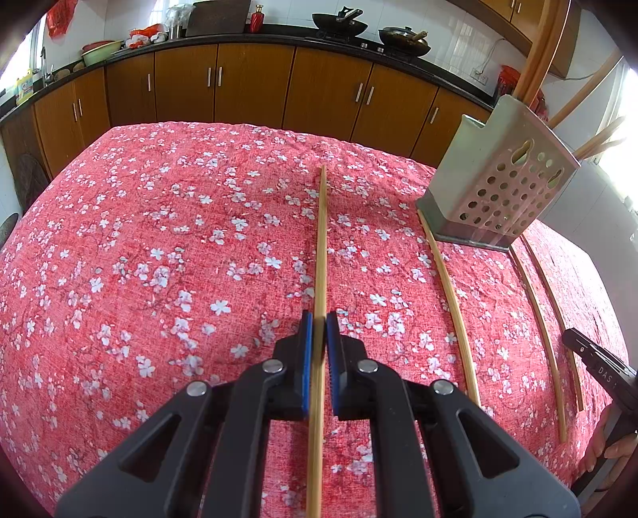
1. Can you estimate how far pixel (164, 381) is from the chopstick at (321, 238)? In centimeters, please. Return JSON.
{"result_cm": 13.2}
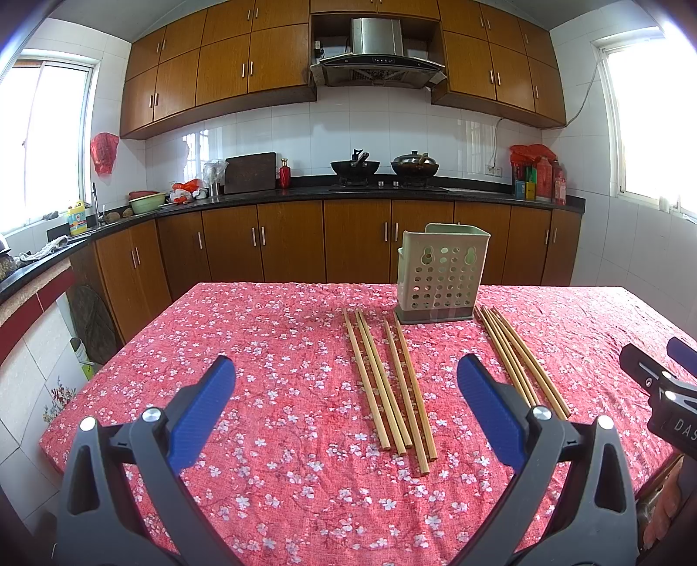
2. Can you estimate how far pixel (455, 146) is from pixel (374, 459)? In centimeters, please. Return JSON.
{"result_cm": 219.1}
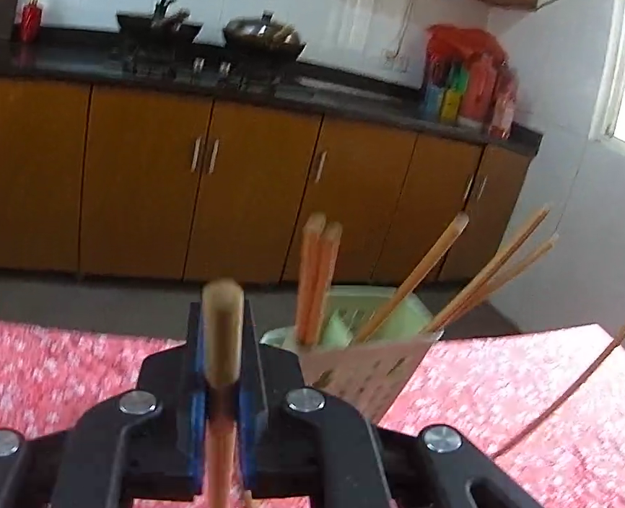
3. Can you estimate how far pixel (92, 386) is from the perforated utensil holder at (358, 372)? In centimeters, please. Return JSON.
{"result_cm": 23.8}
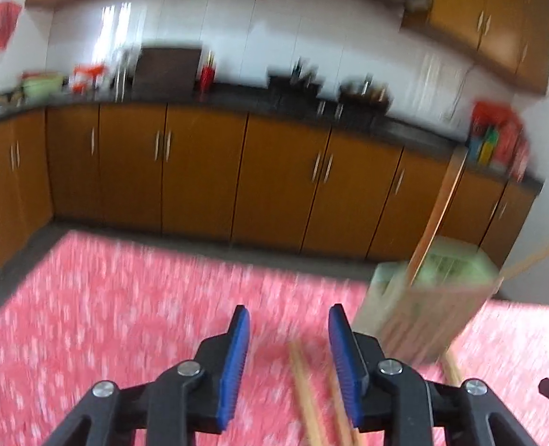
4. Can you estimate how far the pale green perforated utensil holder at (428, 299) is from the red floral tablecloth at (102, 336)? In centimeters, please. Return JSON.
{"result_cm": 33.7}
